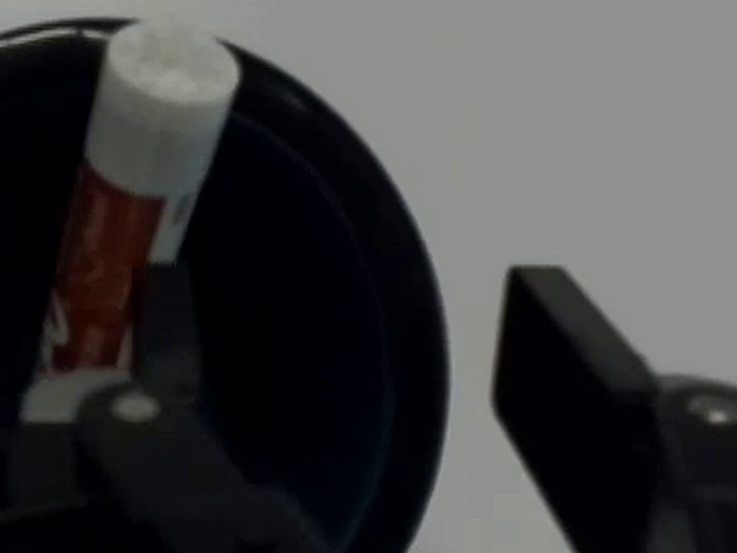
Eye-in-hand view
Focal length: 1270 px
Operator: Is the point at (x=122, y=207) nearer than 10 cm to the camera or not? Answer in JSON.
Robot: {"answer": false}
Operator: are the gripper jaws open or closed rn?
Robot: Open, with a gap between them
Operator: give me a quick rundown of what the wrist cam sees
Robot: A dark round container sits on a plain light grey surface, with a white-capped red and white tube, like a glue stick, leaning inside it. Two black gripper fingers come in from the bottom, one over the container and the other off to its right.
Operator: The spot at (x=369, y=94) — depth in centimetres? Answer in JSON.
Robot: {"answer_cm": 29.3}
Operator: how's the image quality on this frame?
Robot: It's dim and a bit blurry, with little detail in the dark areas.
